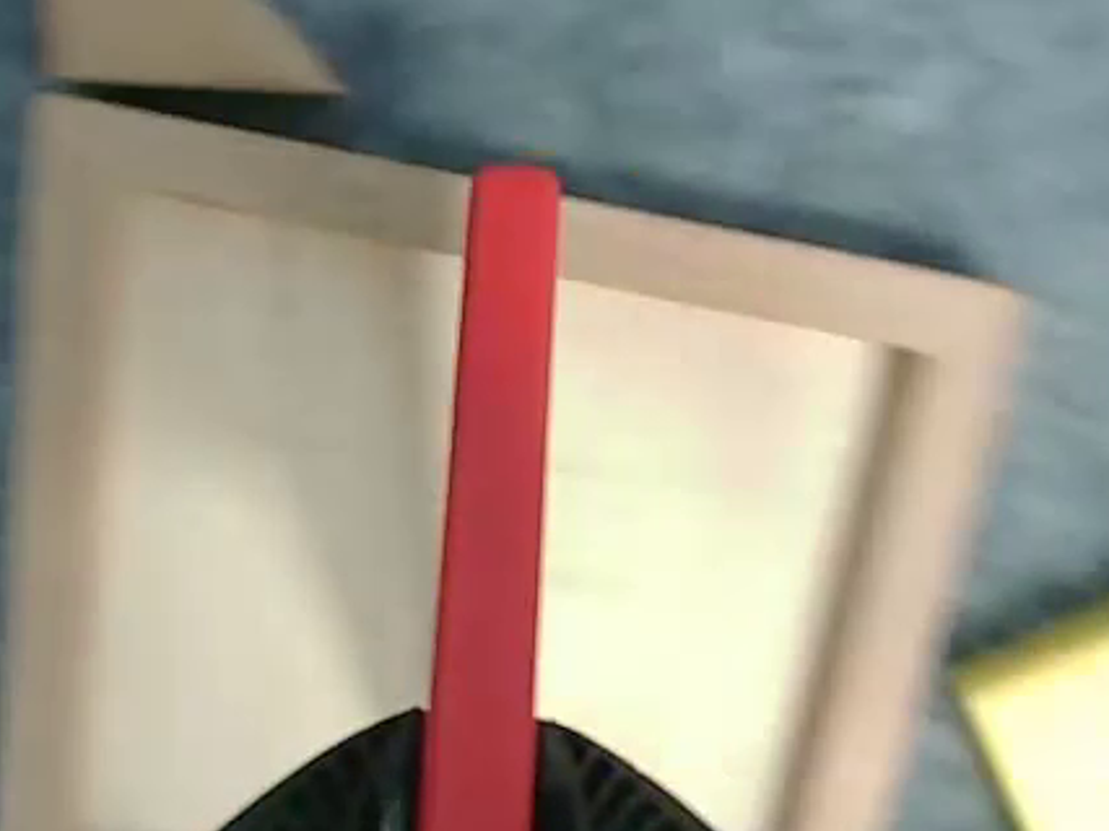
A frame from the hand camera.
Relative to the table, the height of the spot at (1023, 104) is 0.0 cm.
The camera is 15.6 cm above the table.
